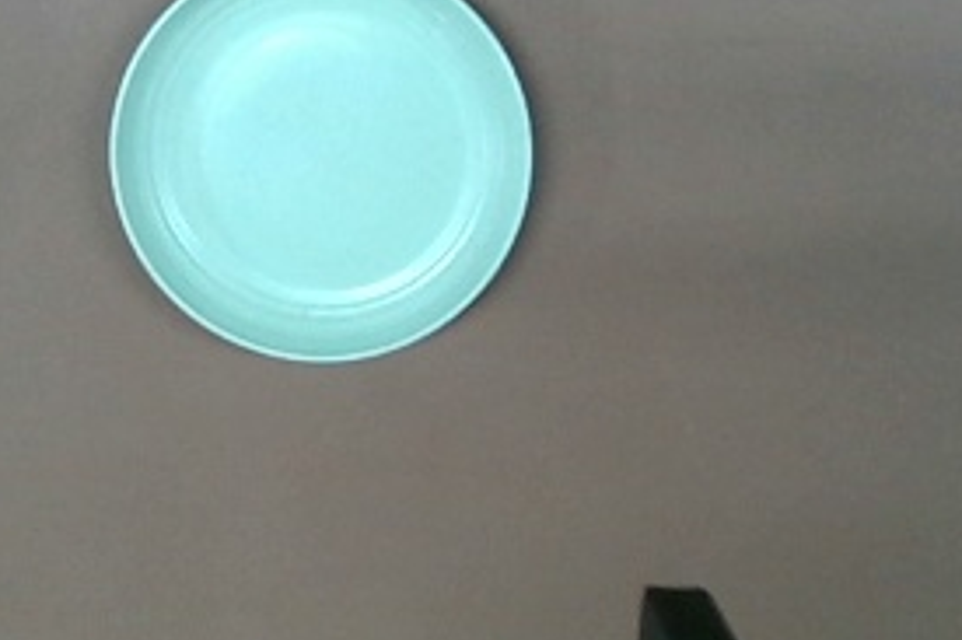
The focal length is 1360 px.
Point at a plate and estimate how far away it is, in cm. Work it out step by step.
Position in the image: (323, 152)
Edge pixels: (110, 153), (529, 153)
Apparent size = 529 - 110 = 419 px
Real size ≈ 19.9 cm
Distance from the camera = focal length · real size / apparent size = 1360 · 19.9 / 419 = 64.6 cm
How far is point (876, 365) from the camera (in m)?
0.663
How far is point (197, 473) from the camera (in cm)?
69.3
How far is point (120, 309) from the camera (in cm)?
68.2
